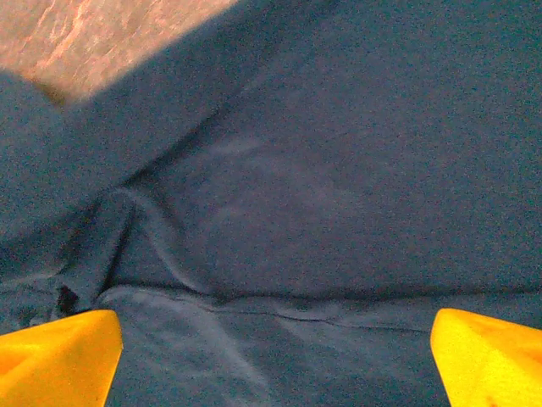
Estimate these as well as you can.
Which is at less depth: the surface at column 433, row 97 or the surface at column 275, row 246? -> surface at column 433, row 97
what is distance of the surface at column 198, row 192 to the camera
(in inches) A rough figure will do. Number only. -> 9
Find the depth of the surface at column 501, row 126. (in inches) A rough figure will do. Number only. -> 6
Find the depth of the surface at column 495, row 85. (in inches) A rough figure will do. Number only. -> 6
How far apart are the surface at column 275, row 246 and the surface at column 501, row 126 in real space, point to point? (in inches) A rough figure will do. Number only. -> 5
